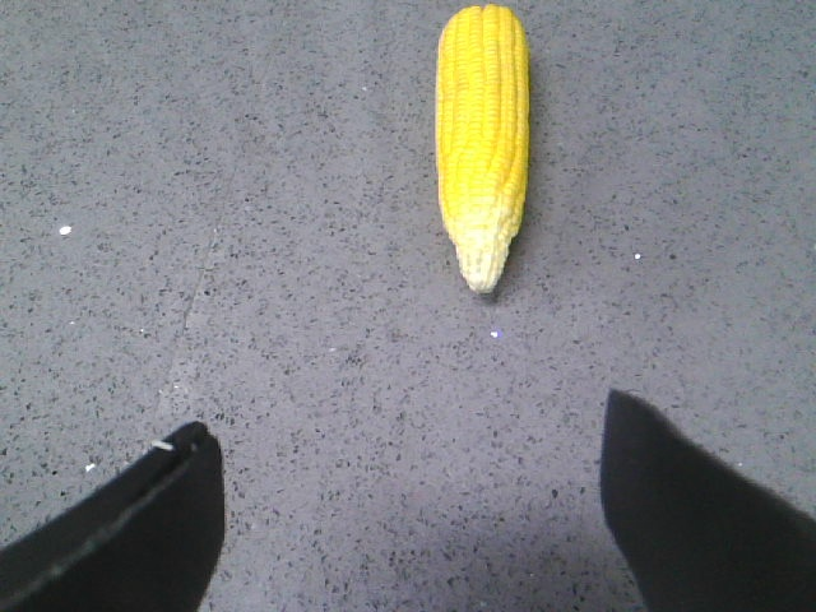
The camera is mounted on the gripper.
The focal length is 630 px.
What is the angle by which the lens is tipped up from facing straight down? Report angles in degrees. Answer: 31°
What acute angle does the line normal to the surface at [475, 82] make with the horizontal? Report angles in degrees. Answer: 82°
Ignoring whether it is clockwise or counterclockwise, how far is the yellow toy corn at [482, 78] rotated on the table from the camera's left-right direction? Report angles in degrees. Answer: 85°
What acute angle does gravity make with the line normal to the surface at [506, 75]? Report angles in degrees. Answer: 20°
